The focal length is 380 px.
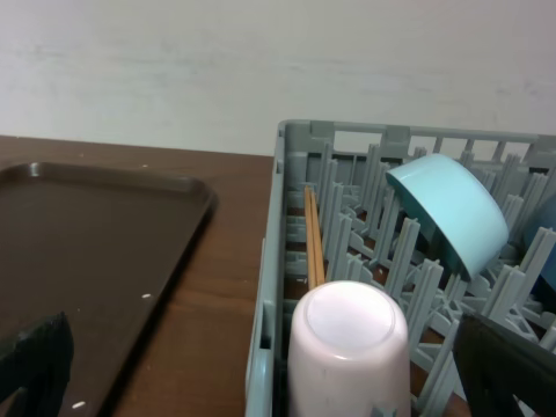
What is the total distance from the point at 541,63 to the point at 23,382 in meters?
0.65

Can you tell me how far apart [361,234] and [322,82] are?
25.0cm

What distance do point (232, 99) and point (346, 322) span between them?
46.2 centimetres

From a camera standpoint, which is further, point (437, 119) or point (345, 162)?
point (437, 119)

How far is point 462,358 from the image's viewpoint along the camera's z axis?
0.297ft

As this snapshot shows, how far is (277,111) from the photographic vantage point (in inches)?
22.86

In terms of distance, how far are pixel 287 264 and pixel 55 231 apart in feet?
0.85

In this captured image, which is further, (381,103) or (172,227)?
(381,103)

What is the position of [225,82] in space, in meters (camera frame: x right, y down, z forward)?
(-0.080, -0.190, 0.564)

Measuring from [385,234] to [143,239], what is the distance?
25.2 centimetres

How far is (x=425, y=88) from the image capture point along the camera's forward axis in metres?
0.55

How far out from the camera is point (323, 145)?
48.2 cm

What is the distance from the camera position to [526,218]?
1.482 ft

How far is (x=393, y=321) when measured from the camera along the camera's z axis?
187mm

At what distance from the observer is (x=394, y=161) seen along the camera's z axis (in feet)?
1.62

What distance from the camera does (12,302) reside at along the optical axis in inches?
12.24

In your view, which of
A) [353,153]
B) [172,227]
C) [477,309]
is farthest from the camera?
[353,153]

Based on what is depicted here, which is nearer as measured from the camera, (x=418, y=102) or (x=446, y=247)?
(x=446, y=247)

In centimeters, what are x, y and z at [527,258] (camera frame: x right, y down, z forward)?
(20.4, 4.1, 31.2)

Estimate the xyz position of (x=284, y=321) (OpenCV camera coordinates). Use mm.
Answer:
(5, 91, 302)

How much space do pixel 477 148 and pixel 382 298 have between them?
391 mm

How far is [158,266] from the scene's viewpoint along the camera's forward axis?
0.37 meters

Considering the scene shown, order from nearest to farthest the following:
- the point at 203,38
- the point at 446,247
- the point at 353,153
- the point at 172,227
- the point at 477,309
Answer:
the point at 446,247, the point at 477,309, the point at 172,227, the point at 353,153, the point at 203,38
